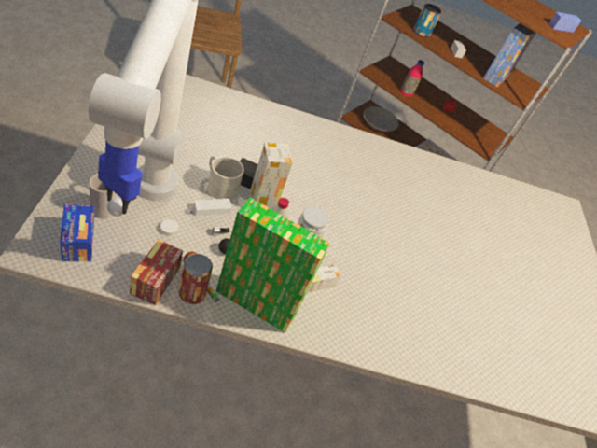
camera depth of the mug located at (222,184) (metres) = 1.50
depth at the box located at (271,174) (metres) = 1.44
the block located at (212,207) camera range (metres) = 1.48
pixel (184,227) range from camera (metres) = 1.44
